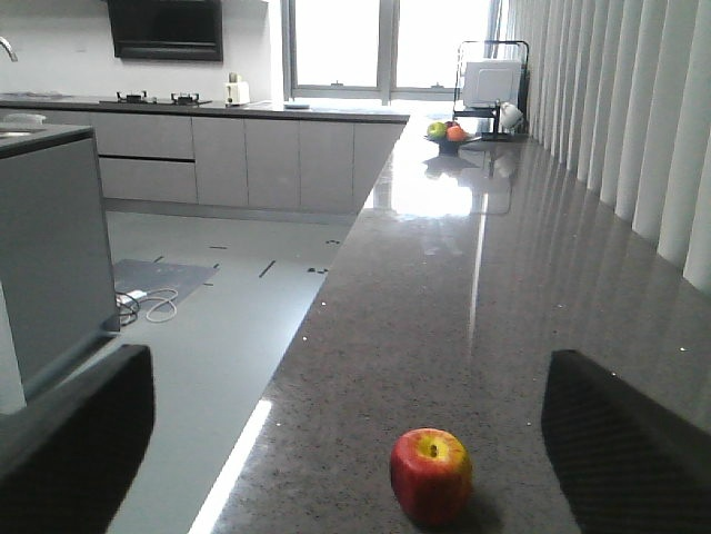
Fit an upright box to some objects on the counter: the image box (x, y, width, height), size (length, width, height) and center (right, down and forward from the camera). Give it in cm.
1. red apple: [390, 428, 82, 98]; [5.8, 5.7, 6.5]; [6.1, 18.7, 47.6] cm

